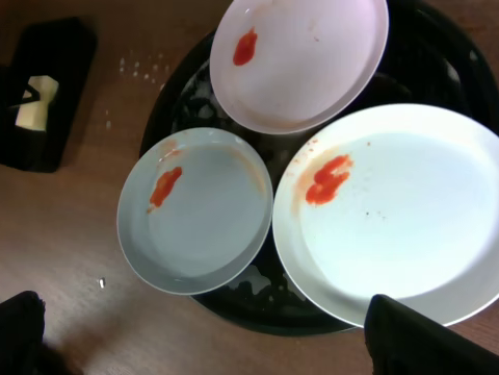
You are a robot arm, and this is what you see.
<question>If you want to line up with the tray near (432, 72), is it a left or a right move?
(A) right (B) left</question>
<answer>A</answer>
<question>Before grasping the white plate near (190, 243), should you move the gripper right?
(A) No (B) Yes</question>
<answer>A</answer>
<question>Please tell me how far I should go up or down in the gripper's frame to center on the tray.
(A) up: 4.0 cm (B) down: 4.0 cm</question>
<answer>A</answer>
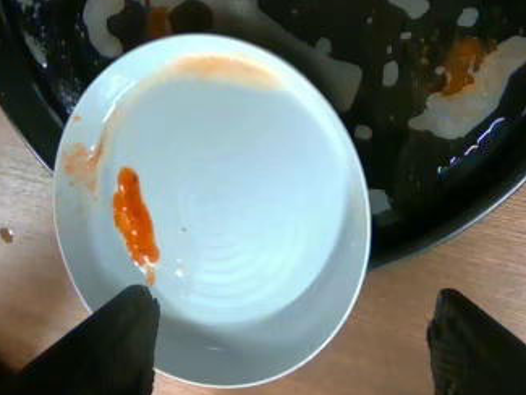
<question>If you want to line up with the dirty plate near (214, 211), is it a left or a right move?
(A) right (B) left</question>
<answer>B</answer>
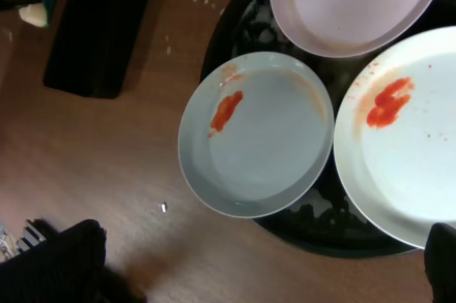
<question>If you want to line up with the white plate near (253, 163), is it a left or a right move?
(A) right (B) left</question>
<answer>B</answer>
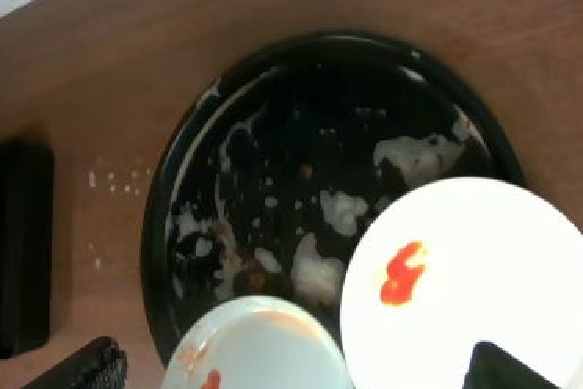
<question>If you want to line up with the white plate near (513, 289), is it a left or a right move?
(A) left (B) right</question>
<answer>B</answer>
